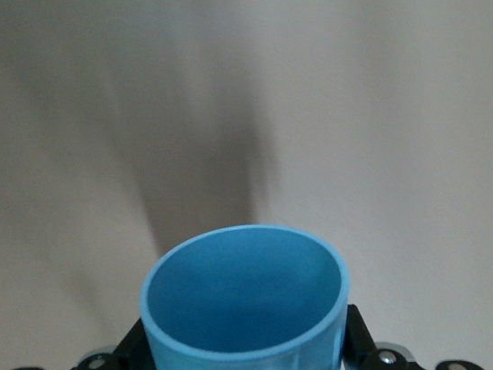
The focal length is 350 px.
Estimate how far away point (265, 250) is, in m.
0.168
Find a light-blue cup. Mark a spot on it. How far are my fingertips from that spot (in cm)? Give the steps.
Where the fingertips would meet: at (253, 316), depth ≈ 16.4 cm
Light-blue cup: at (244, 303), depth ≈ 17.5 cm
Ahead = object depth - fingertip depth = 17.5 - 16.4 = 1.1 cm
Right of the fingertips ≈ -0.5 cm
Down from the fingertips ≈ -0.3 cm
Distance = √(ahead² + right² + down²) = √(1.1² + (-0.5)² + (-0.3)²) = 1.2 cm
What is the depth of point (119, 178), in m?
0.230
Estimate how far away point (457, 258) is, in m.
0.265
